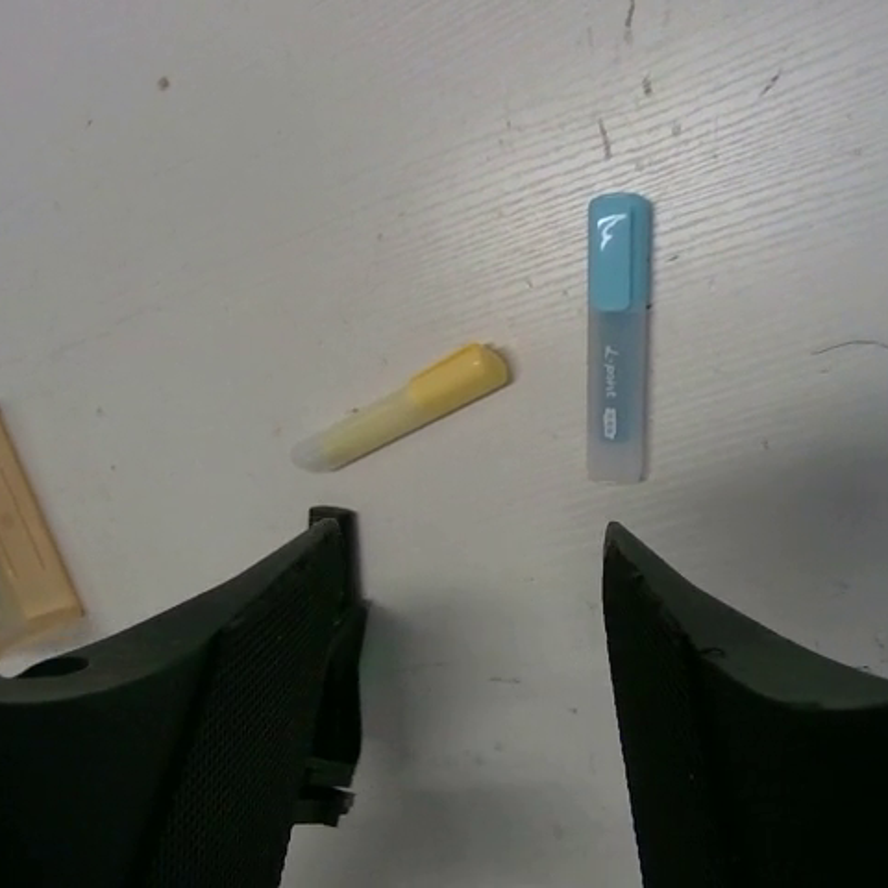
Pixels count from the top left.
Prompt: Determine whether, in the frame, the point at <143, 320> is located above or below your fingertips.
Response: The point at <143, 320> appears above the fingertips in the frame.

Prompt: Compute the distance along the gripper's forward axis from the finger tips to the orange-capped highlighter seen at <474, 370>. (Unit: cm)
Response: 14.5cm more.

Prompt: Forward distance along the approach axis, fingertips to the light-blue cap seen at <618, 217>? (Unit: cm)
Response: 16.7cm more.

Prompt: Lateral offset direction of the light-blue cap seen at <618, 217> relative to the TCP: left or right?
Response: Right.

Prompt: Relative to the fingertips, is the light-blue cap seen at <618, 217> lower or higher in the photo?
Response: The light-blue cap seen at <618, 217> is higher in the photo.

